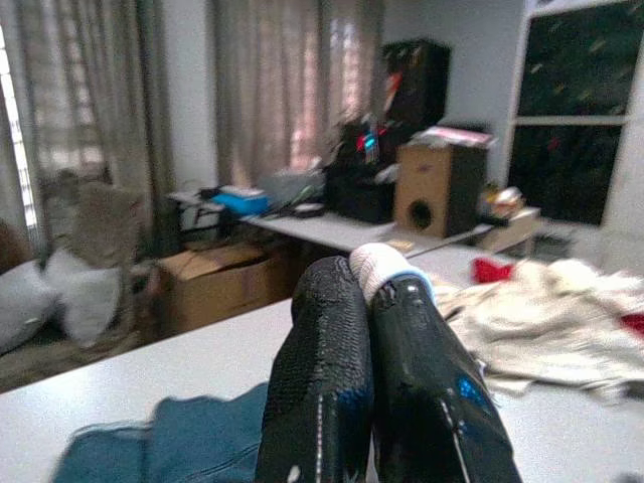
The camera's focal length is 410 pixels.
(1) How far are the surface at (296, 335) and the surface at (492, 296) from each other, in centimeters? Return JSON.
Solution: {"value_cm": 82.9}
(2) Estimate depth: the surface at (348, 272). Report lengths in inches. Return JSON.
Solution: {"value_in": 3.5}
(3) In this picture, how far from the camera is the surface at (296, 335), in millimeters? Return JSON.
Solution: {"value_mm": 69}
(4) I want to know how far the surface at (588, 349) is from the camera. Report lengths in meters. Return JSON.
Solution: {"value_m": 0.696}
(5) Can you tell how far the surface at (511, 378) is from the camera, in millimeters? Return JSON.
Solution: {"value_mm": 650}
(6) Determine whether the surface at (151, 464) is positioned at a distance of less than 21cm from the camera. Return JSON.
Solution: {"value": false}
